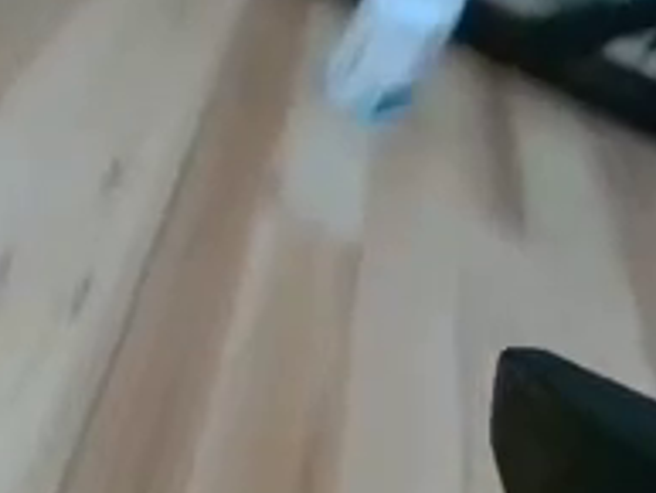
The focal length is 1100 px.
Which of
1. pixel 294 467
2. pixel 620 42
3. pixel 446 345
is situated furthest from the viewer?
pixel 620 42

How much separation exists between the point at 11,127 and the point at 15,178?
3.3 cm

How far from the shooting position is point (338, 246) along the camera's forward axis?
455 mm

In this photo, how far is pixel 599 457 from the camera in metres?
0.091

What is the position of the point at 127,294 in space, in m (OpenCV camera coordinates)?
(-0.067, 0.016, 0.363)

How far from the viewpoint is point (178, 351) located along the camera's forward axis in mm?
354

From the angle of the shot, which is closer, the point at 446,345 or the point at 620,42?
the point at 446,345

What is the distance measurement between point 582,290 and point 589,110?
0.821 feet

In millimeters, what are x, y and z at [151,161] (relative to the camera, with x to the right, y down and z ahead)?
(-72, -34, 437)

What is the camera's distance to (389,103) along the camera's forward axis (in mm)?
565

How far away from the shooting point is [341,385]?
1.255ft

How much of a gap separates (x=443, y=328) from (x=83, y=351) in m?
0.163

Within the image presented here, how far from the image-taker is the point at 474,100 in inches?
26.11

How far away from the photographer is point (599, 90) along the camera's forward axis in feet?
2.451

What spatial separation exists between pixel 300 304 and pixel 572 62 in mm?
398

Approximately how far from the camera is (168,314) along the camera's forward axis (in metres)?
0.366

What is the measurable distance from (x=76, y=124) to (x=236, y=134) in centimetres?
8.3

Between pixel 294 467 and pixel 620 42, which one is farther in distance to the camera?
pixel 620 42

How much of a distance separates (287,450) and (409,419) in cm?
5.9

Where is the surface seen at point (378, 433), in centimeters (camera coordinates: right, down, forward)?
(1.5, 6.1, 37.3)

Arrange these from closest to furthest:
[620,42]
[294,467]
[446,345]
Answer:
[294,467], [446,345], [620,42]

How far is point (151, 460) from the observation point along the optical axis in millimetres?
310
